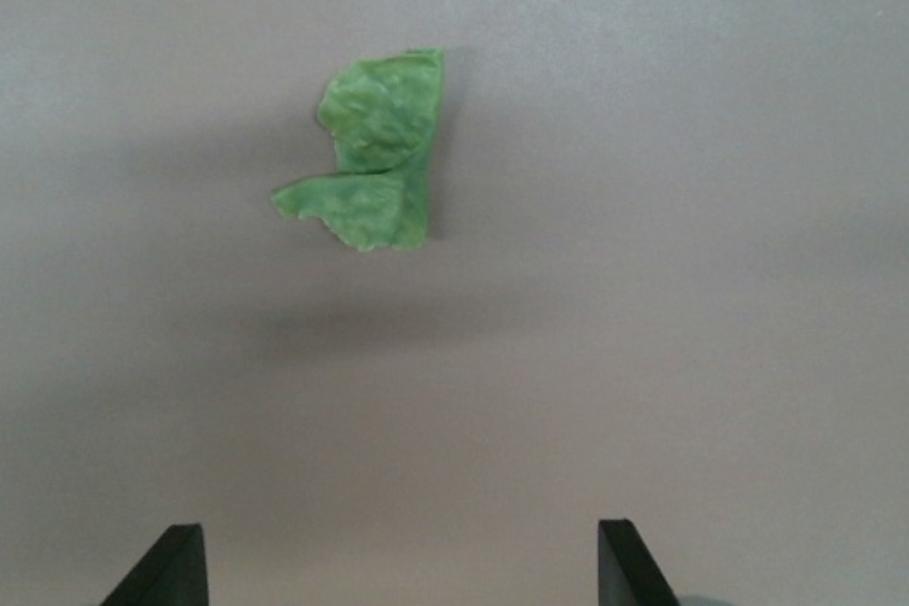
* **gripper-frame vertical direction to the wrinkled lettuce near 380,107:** Up
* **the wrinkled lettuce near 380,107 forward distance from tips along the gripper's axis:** 0.214 metres
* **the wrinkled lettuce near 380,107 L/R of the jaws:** Left
